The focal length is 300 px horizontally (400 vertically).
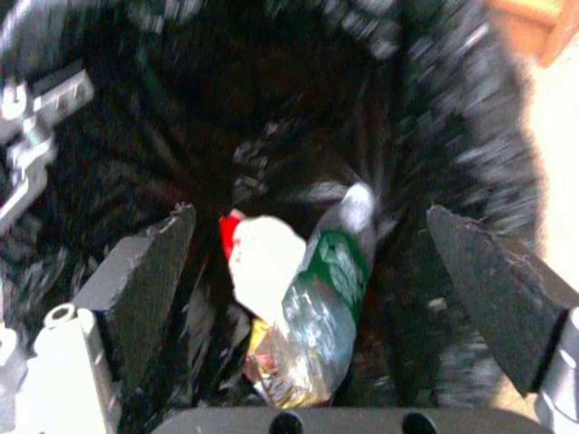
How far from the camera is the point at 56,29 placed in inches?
5.91

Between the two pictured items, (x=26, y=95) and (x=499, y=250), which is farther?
(x=26, y=95)

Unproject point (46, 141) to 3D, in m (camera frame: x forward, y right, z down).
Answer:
(0.148, -0.125, -0.029)

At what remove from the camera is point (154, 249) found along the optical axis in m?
0.090

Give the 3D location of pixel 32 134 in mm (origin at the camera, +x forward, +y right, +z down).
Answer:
(142, -127, -31)

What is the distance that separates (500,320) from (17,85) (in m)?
0.220

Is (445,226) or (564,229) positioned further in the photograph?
(564,229)

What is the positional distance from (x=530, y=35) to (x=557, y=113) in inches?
4.19

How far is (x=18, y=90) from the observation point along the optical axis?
143 millimetres

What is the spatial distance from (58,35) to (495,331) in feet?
0.718

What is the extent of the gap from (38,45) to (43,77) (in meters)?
0.012

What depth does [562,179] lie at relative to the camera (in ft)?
1.327

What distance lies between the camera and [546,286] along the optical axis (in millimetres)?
78

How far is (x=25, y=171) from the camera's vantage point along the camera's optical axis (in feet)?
0.468

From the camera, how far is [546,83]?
473 millimetres

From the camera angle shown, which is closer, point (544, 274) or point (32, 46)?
point (544, 274)

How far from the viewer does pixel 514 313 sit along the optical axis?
0.084 m
